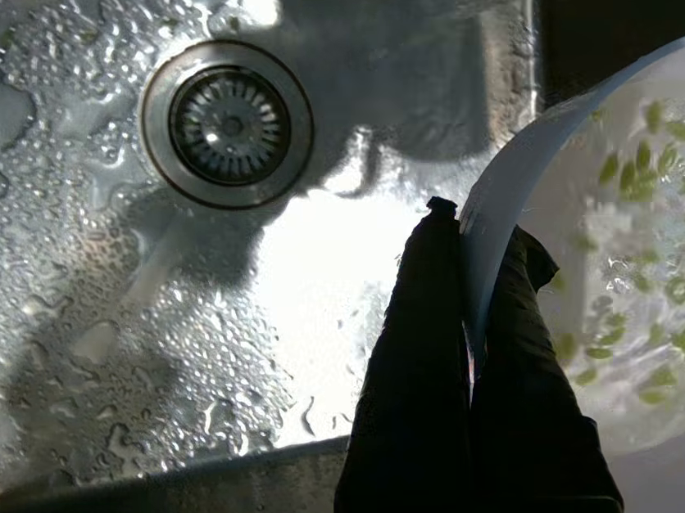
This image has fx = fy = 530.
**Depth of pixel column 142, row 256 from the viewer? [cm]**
About 39.5 centimeters

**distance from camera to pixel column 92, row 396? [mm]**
About 422 millimeters

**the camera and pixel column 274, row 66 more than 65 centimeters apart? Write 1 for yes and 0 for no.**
0

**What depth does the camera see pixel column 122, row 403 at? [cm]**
About 42.6 centimeters

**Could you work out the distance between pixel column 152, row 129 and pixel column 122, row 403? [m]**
About 0.209 meters

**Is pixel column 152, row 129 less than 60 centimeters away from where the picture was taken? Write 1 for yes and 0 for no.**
1

